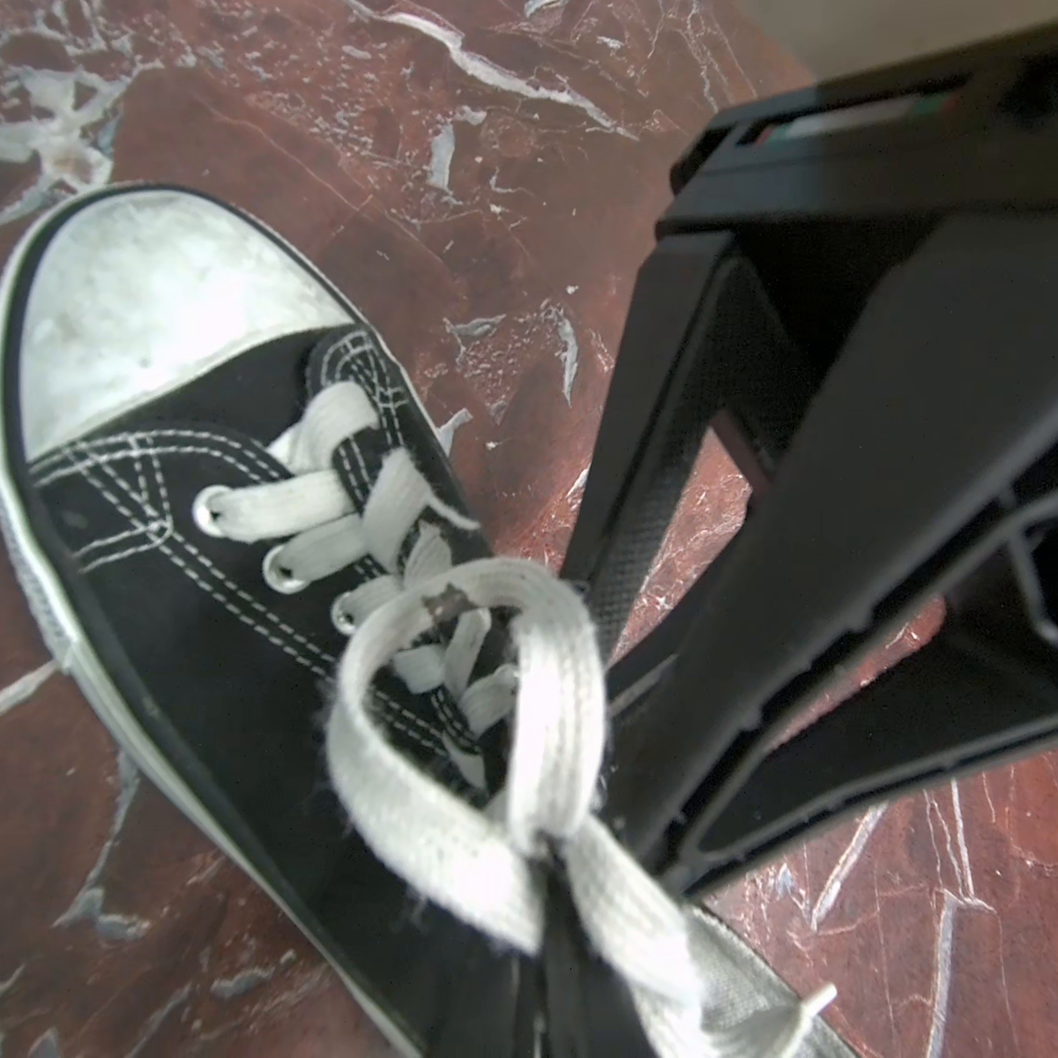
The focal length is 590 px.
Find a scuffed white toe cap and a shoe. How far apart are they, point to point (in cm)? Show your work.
Scuffed white toe cap: pixel (163, 284), depth ~ 12.3 cm
Shoe: pixel (175, 394), depth ~ 11.8 cm
Offset in the image plane ~ 2.3 cm
Depth offset = 12.3 - 11.8 = 0.5 cm
Total distance = sqrt(offset in the image plane**2 + depth offset**2) = sqrt(2.3**2 + 0.5**2) = 2.4 cm
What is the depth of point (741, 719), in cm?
6.2
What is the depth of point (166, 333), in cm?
12.0
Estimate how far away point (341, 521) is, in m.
0.120
